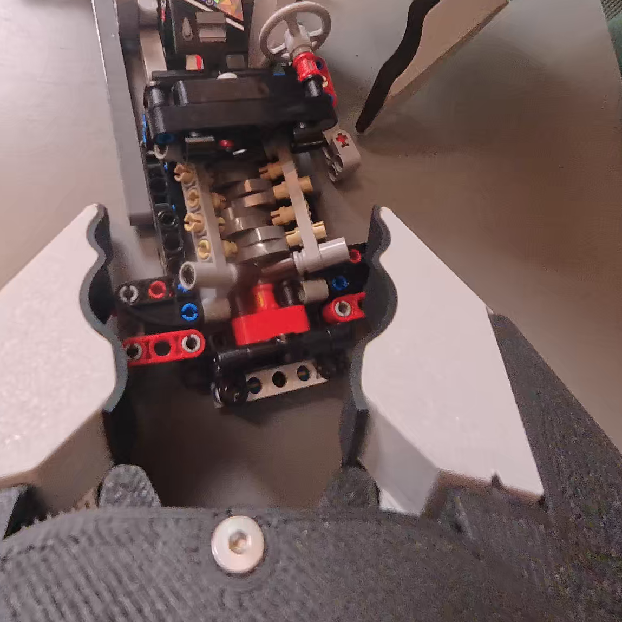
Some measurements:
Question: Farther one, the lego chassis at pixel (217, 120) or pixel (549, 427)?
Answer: lego chassis at pixel (217, 120)

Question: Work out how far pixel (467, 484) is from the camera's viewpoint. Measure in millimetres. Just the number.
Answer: 69

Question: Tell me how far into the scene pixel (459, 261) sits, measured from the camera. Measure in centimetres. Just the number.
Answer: 19.4

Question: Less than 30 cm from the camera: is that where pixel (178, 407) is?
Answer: Yes.

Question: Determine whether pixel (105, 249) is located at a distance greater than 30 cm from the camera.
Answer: No.

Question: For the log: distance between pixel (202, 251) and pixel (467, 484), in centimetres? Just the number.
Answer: 8.3

